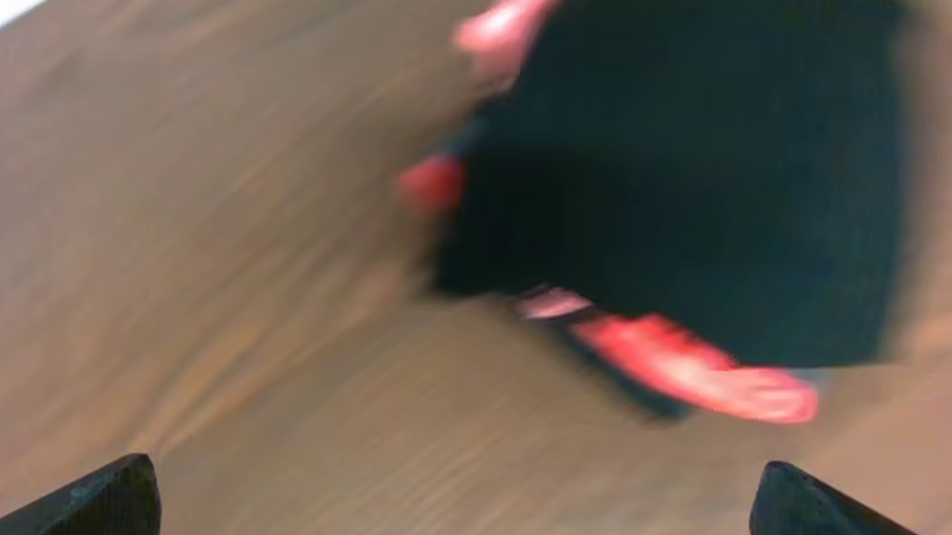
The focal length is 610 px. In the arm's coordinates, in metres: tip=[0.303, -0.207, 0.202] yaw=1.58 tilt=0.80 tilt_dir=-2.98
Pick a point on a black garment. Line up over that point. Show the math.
Black garment: pixel (686, 192)
Where the gripper would land: (521, 510)
Gap right in the image ~ 0.089 m
Gap up in the image ~ 0.151 m
Image right, in the arm's axes = (cos(yaw), sin(yaw)) = (cos(1.58), sin(1.58)) = (-0.009, 1.000)
Image up, in the arm's axes = (-sin(yaw), cos(yaw)) = (-1.000, -0.009)
Move = gap right * image right + gap up * image up = 0.089 * (-0.009, 1.000) + 0.151 * (-1.000, -0.009) = (-0.152, 0.088) m
New position = tip + move = (0.303, -0.207) + (-0.152, 0.088) = (0.151, -0.119) m
Length of the move = sqrt((-0.152)**2 + 0.088**2) = 0.176 m
Lined up before moving (within 0.02 m)? 0.176 >= 0.02, so no
